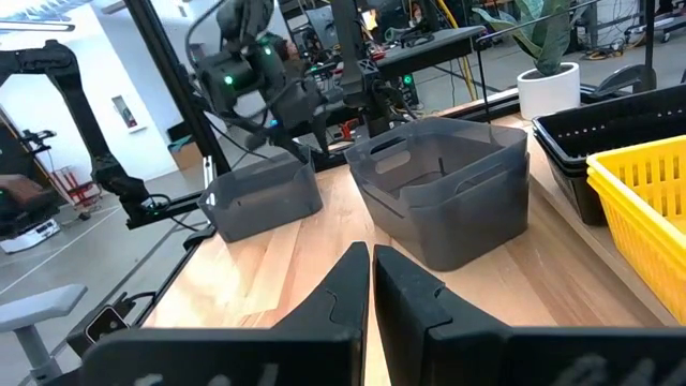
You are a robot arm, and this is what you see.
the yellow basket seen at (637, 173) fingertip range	0.22 m.
